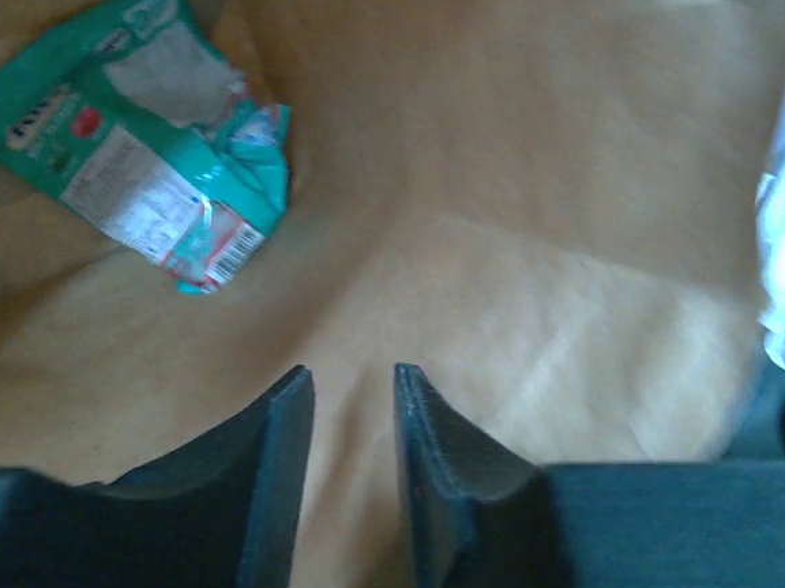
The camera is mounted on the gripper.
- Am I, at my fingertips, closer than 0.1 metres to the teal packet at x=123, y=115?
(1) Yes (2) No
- 2
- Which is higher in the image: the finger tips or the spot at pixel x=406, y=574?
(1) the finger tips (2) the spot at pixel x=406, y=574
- 1
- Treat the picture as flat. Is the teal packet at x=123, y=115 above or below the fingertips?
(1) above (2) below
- 1
